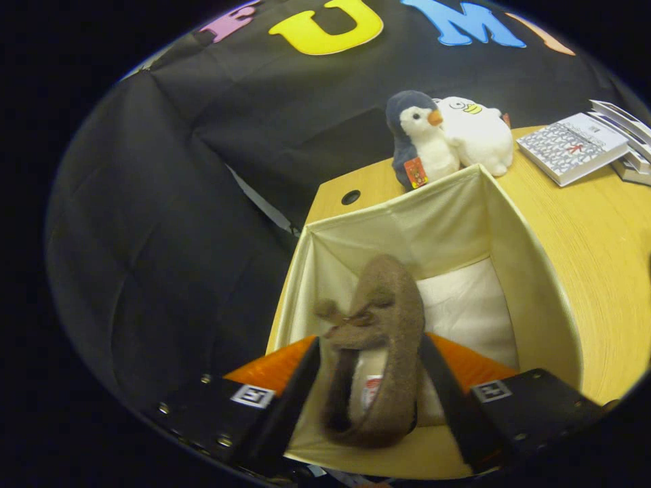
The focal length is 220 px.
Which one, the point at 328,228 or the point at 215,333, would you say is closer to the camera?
the point at 328,228

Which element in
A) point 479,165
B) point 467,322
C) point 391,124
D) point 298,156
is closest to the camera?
point 479,165

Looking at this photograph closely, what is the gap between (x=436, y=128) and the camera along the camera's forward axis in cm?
27.8

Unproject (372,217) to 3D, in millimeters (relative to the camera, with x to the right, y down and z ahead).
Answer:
(43, -28, 201)

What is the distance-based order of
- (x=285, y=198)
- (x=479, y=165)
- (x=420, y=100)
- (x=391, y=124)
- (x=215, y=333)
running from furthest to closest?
(x=285, y=198) → (x=215, y=333) → (x=391, y=124) → (x=420, y=100) → (x=479, y=165)

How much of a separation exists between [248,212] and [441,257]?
726 mm

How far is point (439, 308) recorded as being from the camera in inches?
9.63

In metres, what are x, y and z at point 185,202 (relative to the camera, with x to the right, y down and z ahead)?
(-0.468, -0.154, 0.615)

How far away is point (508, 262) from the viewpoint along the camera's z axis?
0.154 metres

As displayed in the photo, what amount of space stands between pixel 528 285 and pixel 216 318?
2.426 feet

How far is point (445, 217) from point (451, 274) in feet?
0.385

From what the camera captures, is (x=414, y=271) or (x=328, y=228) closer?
(x=328, y=228)

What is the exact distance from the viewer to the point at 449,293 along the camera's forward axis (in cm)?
24.6

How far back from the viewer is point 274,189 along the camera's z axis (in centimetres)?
86.2

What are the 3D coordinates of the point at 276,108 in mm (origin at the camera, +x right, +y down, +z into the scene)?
(-186, -500, 582)

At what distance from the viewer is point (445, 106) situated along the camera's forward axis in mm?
285

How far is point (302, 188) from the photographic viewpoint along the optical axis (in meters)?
0.835

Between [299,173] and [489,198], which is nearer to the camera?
[489,198]

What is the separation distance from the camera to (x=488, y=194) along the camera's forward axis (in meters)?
0.150

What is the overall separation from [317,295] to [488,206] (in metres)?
0.189

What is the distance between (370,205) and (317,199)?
0.723 ft

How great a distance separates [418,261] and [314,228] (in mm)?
129

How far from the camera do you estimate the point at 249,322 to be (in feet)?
2.208
